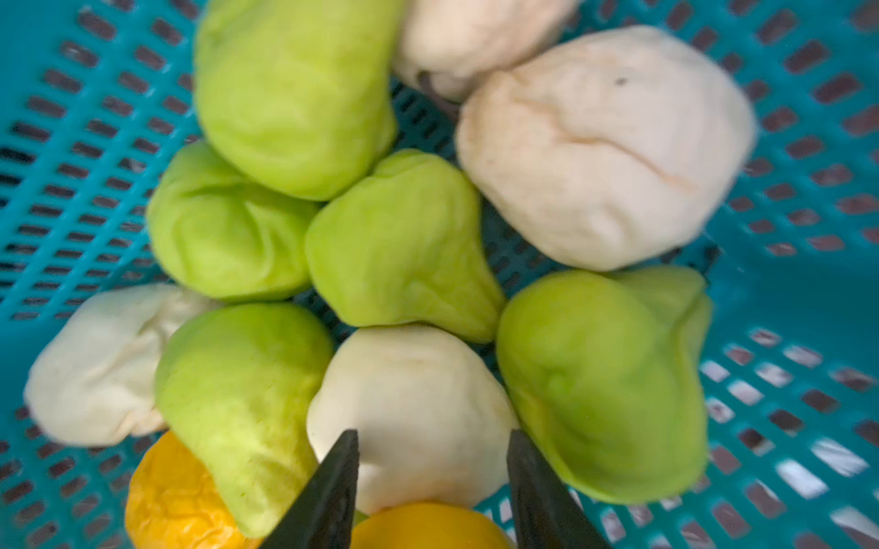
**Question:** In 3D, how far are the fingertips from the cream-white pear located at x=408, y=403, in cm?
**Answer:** 1.6

